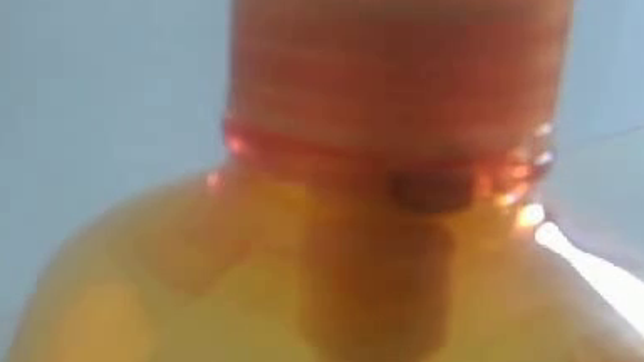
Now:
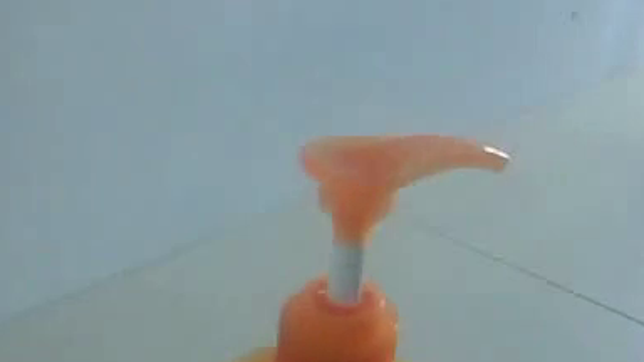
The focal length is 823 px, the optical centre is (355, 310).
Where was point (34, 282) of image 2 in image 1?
out of view
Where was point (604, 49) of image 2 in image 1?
out of view
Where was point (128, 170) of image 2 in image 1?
[127, 144]
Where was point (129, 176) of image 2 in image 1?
[129, 153]
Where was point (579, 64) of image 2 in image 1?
out of view
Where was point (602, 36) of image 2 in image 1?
out of view
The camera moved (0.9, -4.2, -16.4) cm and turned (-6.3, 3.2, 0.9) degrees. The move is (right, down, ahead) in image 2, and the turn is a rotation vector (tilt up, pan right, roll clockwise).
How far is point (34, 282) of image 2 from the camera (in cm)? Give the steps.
Match in image 1: out of view, so can't triangulate
Depth ≈ 61.3 cm
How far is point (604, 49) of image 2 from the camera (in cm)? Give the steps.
Match in image 1: out of view, so can't triangulate
Depth ≈ 120.8 cm
